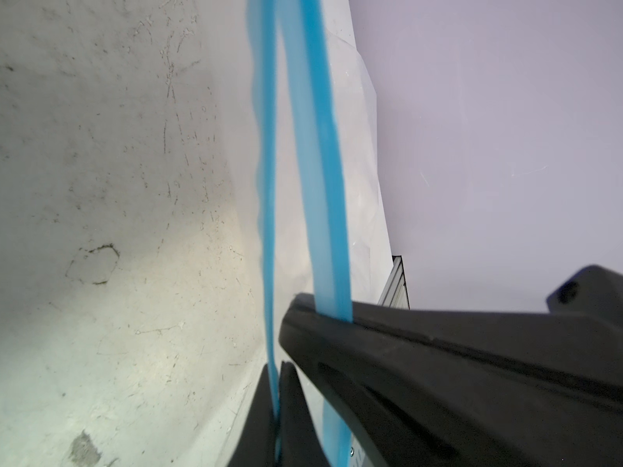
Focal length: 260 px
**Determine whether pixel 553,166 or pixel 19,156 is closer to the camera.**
Pixel 19,156

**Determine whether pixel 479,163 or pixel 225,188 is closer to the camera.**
Pixel 225,188

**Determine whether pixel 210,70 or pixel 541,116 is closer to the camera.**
Pixel 210,70

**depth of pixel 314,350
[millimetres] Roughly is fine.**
80 mm

